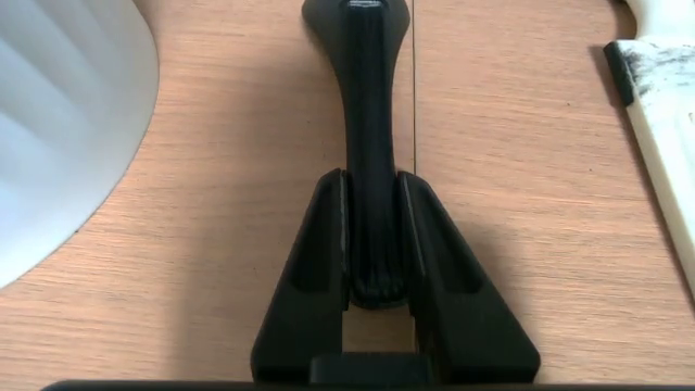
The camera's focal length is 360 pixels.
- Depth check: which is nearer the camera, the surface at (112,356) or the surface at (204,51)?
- The surface at (112,356)
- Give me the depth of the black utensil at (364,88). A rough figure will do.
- About 13 cm
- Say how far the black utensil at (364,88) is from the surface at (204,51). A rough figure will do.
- About 7 cm
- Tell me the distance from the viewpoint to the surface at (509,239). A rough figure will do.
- About 12 cm
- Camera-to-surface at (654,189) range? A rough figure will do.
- About 13 cm
